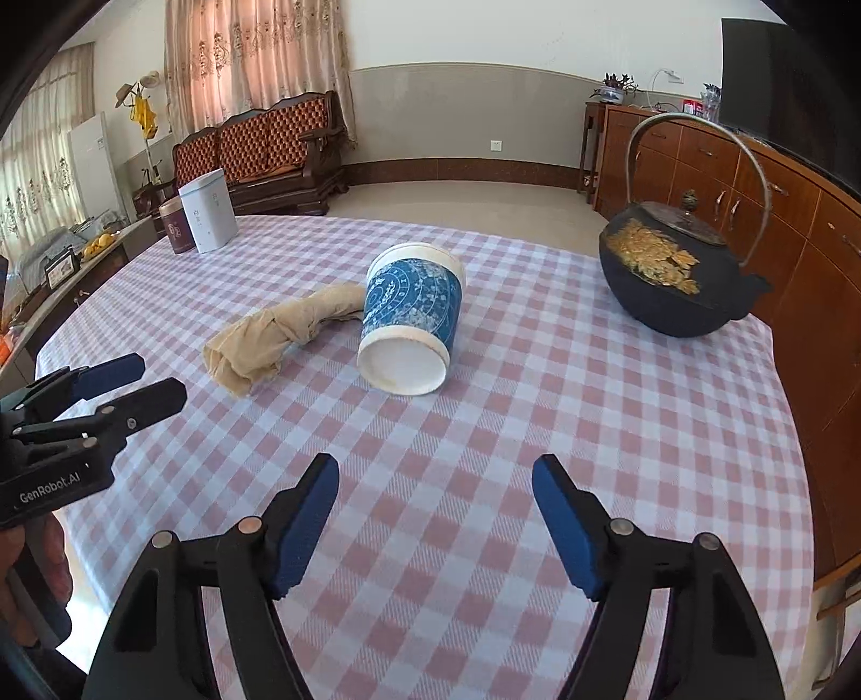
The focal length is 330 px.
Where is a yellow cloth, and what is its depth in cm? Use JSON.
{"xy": [243, 353], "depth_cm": 18.3}
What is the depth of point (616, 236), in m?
0.226
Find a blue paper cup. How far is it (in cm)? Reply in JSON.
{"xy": [417, 282], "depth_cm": 19.1}
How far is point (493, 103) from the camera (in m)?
1.762
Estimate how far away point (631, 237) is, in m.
0.211
